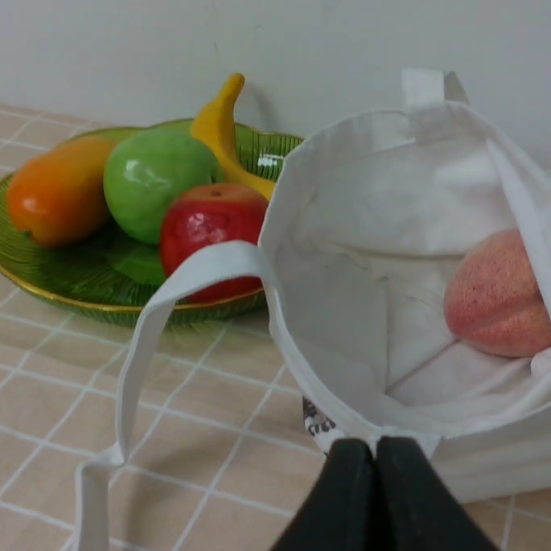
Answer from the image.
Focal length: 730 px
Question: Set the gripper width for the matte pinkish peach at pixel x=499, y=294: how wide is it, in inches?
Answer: 2.2in

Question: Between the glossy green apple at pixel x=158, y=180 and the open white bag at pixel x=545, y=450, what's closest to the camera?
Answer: the open white bag

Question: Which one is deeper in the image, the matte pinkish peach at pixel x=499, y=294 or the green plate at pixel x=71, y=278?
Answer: the green plate

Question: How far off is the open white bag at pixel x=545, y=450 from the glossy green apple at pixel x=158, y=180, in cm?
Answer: 30.2cm

